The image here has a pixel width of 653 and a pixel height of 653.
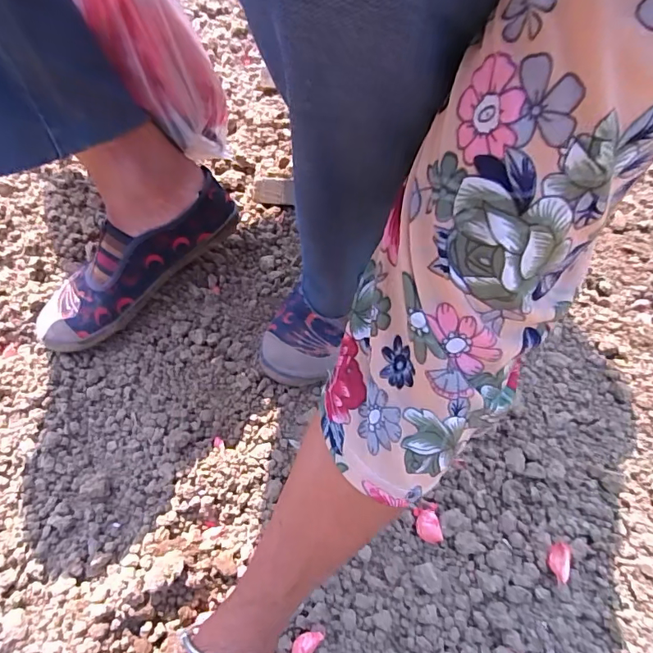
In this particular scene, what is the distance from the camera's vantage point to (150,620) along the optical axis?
0.350m

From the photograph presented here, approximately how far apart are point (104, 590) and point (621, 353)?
0.548m

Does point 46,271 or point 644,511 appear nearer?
point 644,511

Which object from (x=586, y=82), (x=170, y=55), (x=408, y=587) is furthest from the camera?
(x=170, y=55)

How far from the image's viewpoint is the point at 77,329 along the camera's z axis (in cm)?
44.6

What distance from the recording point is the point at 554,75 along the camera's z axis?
13.4 cm

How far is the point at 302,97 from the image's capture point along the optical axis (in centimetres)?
17.4

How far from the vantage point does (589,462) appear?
44.7 centimetres

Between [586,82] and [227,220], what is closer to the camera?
[586,82]

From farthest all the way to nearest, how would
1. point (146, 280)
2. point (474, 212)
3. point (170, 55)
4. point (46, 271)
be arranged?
point (46, 271) → point (146, 280) → point (170, 55) → point (474, 212)

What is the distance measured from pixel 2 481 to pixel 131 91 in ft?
1.194

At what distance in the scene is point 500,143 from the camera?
0.147 meters

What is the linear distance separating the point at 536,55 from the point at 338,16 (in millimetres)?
55

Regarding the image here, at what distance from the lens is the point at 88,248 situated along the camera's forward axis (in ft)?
1.737

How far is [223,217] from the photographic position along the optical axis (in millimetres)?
491

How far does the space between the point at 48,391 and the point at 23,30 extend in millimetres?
291

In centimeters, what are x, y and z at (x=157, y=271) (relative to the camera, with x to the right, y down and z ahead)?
(-17.1, -5.3, 46.9)

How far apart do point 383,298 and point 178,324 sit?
340 mm

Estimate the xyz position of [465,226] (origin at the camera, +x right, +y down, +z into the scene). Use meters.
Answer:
(0.045, -0.032, 0.163)

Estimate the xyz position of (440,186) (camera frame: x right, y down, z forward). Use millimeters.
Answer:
(37, -45, 165)

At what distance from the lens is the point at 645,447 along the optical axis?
0.463 metres

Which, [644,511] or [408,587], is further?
[644,511]

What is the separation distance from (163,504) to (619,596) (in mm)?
397
